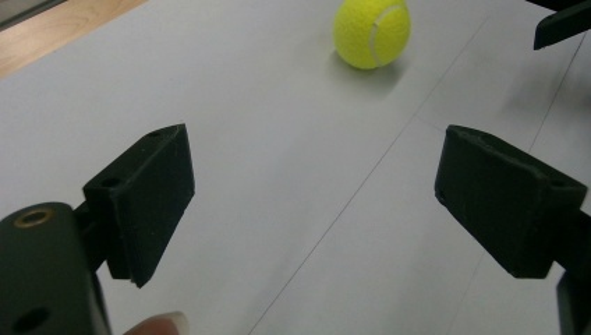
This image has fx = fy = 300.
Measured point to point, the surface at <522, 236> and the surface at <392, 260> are fourteen centimetres apart.
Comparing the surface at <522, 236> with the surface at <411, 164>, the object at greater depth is the surface at <411, 164>.
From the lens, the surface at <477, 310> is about eighteen centimetres away.
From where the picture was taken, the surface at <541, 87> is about twenty-nine centimetres away.
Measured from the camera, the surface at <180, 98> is twenty-six centimetres away.
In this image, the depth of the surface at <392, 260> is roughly twenty centimetres.
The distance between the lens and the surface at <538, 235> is seven centimetres.
